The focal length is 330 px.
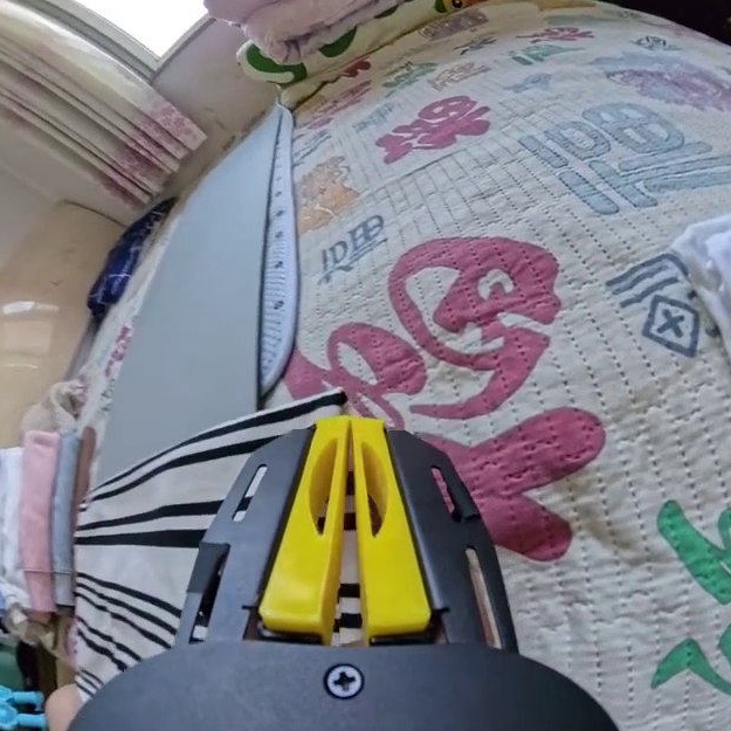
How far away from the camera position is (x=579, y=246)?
0.924 ft

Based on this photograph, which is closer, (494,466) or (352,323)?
(494,466)

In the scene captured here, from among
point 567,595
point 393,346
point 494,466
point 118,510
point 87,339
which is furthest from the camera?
point 87,339

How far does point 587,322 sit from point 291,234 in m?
0.521

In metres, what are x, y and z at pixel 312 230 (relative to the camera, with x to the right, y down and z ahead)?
(-0.092, -0.245, 0.576)

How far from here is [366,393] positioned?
1.147ft

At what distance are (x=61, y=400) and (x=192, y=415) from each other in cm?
149.1

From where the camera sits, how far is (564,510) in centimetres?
20.0

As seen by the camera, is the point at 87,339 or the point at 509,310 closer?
the point at 509,310

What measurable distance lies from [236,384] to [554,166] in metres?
0.510

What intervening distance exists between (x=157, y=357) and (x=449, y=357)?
0.728 meters

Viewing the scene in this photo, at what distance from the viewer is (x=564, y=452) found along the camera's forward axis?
215 millimetres

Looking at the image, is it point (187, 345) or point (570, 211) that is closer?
point (570, 211)

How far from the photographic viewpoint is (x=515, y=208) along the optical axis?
1.136ft

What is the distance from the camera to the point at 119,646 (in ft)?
1.133

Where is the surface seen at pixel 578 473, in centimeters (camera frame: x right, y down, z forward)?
(15.7, 7.1, 20.3)

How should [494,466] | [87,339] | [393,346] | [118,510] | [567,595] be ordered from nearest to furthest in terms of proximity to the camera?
1. [567,595]
2. [494,466]
3. [393,346]
4. [118,510]
5. [87,339]

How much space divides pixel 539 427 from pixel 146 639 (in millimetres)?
598

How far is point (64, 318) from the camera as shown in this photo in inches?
73.88

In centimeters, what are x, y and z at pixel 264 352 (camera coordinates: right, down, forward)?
(-14.2, -2.1, 45.9)

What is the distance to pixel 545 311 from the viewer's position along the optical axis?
27.5cm

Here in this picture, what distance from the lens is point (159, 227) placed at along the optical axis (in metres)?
2.161

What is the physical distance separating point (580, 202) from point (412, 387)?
10.96 inches
